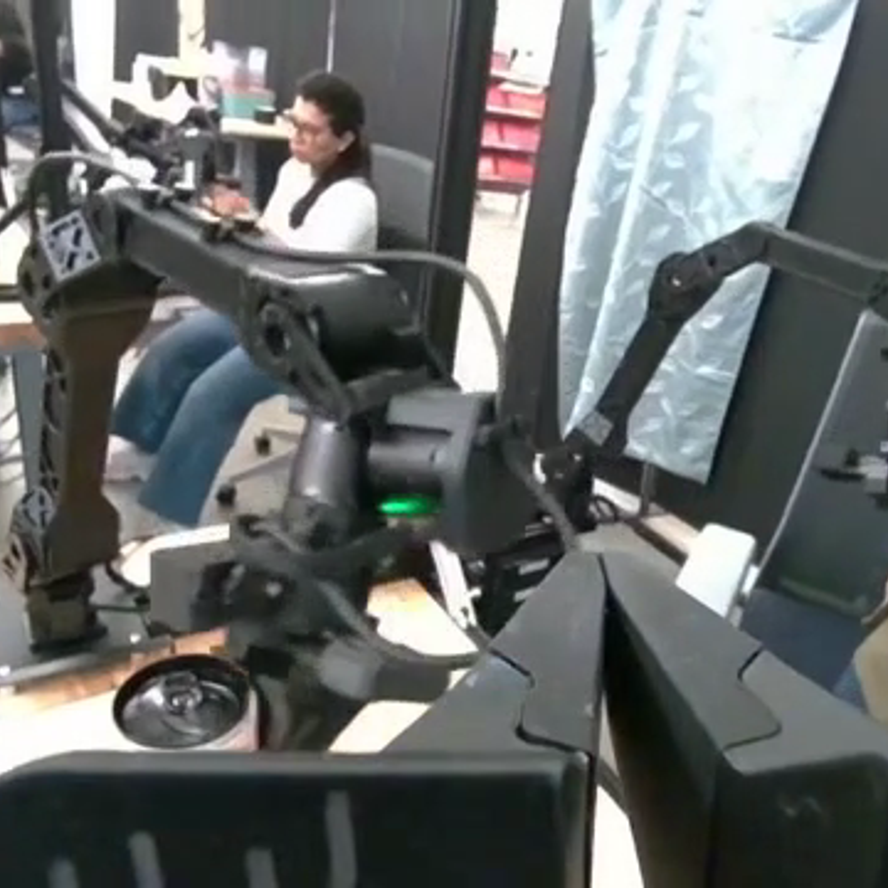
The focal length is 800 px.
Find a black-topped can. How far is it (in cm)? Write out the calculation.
Location: (188, 706)
Opposite edges: (114, 700), (257, 703)
Apparent size = sqrt((257 - 114)**2 + (703 - 700)**2) = 143 px
Real size ~ 5.9 cm
Depth = focal length * real size / apparent size = 800 * 5.9 / 143 = 33.0 cm
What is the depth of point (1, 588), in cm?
77.4
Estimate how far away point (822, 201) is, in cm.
208.8
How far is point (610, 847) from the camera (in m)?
0.646
